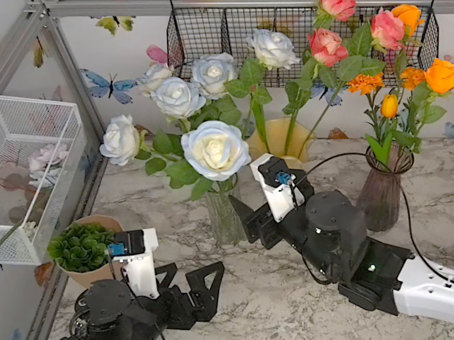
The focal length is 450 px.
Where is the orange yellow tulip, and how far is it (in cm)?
(391, 106), 86.1 cm
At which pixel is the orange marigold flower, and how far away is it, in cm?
(364, 85), 84.8 cm
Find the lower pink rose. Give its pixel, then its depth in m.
(387, 27), 0.781 m
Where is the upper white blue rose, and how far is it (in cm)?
(122, 143), 71.8 cm
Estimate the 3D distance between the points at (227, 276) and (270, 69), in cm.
46.9
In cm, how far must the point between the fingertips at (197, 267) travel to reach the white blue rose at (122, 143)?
23.5
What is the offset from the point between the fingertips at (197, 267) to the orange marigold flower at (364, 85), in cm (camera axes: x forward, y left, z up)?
17.0, -28.1, 31.3
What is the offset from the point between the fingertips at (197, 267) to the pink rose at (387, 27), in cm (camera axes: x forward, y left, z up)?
10.3, -30.9, 39.9
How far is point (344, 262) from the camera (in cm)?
54.8
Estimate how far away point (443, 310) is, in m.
0.515
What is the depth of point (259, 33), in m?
0.736
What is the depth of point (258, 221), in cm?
62.2
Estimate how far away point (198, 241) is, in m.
1.029
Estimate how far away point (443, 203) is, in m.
1.100
